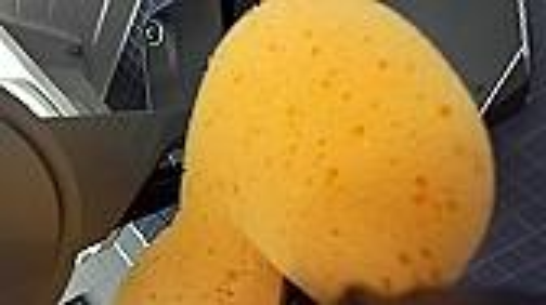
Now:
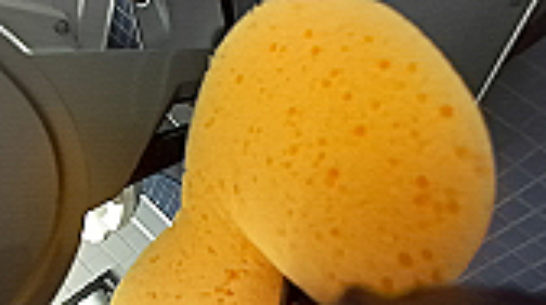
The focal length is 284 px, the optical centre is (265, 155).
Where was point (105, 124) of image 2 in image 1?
[103, 175]
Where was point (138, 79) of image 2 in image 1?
[137, 136]
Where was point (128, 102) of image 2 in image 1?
[126, 155]
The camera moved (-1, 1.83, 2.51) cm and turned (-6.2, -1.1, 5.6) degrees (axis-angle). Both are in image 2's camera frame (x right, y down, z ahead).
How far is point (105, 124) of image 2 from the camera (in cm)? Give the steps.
Same point in image 1: (103, 175)
Lens distortion: small
With the camera's turn undone = (103, 175) rotated by (6.2, 1.1, -5.6) degrees = (112, 159)
Shift in y = 159 - 124 = 35 px
Pixels from centre = 159 - 155 = 4 px
Depth = (focal length * move down - pixels from centre * move ahead) / shift = (284 * 1.83 - 4 * 2.51) / 35 = (519.72 - 10.04) / 35 = 509.68 / 35 = 14.6 cm
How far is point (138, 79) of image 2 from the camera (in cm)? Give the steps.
Same point in image 1: (137, 136)
Lens distortion: small
With the camera's turn undone = (137, 136) rotated by (6.2, 1.1, -5.6) degrees = (139, 118)
Shift in y = 118 - 79 = 39 px
Pixels from centre = 118 - 155 = -37 px
Depth = (focal length * move down - pixels from centre * move ahead) / shift = (284 * 1.83 - (-37) * 2.51) / 39 = (519.72 - (-92.87)) / 39 = 612.59 / 39 = 15.7 cm
